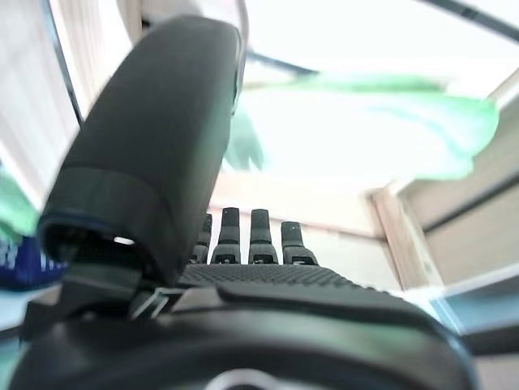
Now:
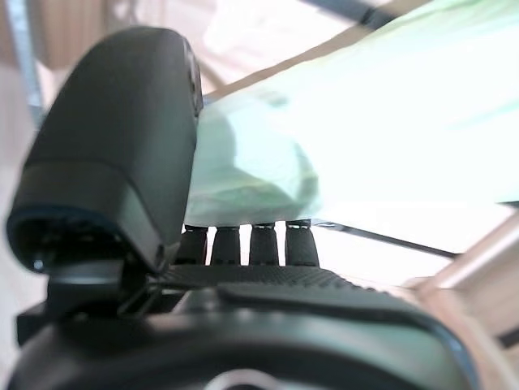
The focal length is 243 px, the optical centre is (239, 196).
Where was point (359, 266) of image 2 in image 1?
[318, 179]
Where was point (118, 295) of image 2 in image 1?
on the gripper
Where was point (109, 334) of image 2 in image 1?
on the gripper
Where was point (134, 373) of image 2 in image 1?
on the gripper
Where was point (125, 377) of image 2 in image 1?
on the gripper
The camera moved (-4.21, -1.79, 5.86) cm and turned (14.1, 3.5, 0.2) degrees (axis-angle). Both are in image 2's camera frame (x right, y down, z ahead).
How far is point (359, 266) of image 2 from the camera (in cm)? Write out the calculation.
Match in image 1: (318, 179)
Lens distortion: small
Corrected for the turn = (318, 179) rotated by (-14.1, -3.5, -0.2) degrees = (303, 239)
Shift in x = 303 − 359 = -56 px
Pixels from centre = 303 − 239 = 64 px
Depth = (focal length × move right − pixels from centre × move ahead) / shift = (243 × (-4.21) − 64 × 5.86) / (-56) = (-1023.03 − 375.04) / (-56) = -1398.07 / (-56) = 25.0 cm
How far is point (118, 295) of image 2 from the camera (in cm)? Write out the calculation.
Match in image 1: it moves with the camera, so can't triangulate
Depth ≈ 4.7 cm
